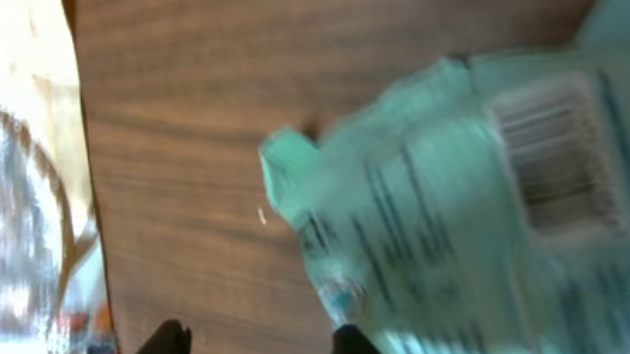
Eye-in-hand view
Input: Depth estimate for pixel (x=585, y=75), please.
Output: 83 mm
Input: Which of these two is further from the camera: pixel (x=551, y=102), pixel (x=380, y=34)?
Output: Pixel (x=380, y=34)
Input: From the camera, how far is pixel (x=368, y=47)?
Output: 112 mm
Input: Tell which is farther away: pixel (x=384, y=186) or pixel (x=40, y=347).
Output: Pixel (x=40, y=347)
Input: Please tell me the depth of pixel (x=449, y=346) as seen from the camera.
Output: 99 mm
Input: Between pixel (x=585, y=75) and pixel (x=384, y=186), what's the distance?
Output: 40 mm
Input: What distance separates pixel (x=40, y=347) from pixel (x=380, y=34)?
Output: 171 mm
